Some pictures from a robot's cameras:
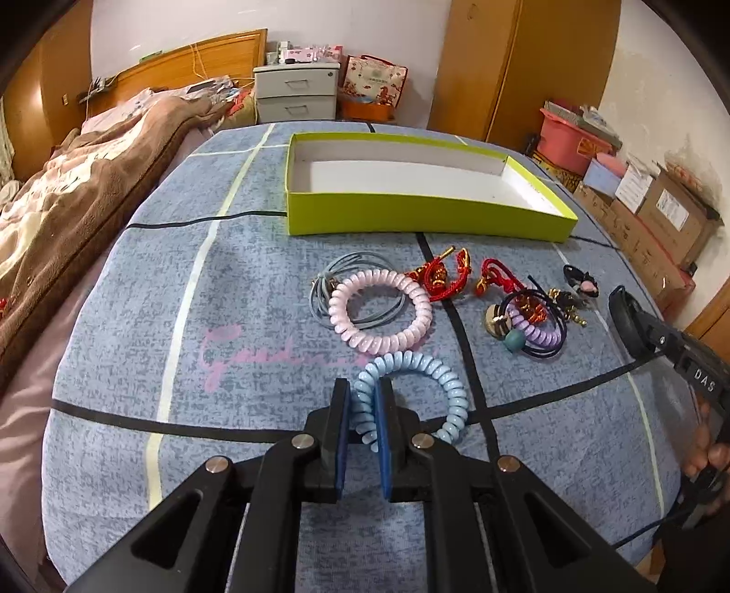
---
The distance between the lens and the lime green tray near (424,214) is seven inches.
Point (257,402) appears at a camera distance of five inches.
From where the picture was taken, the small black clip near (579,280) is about eight inches away.
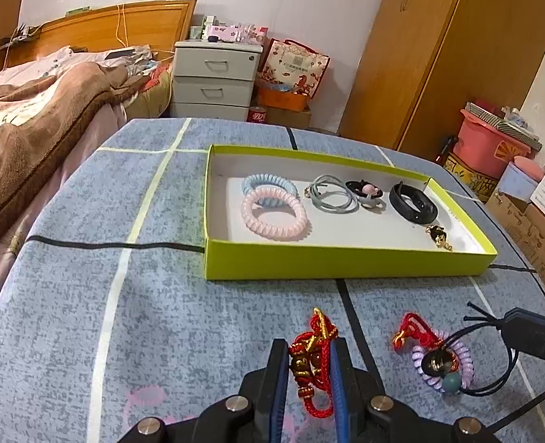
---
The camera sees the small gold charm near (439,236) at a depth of ten inches.
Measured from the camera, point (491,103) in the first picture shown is thirty-one inches away.
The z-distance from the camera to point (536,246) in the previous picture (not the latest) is nine inches.
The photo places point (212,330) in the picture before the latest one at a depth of five inches.
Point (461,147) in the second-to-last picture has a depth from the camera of eleven inches.
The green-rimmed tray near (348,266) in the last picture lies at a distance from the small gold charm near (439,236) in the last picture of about five inches.
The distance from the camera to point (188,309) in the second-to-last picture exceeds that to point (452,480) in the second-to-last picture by three inches.
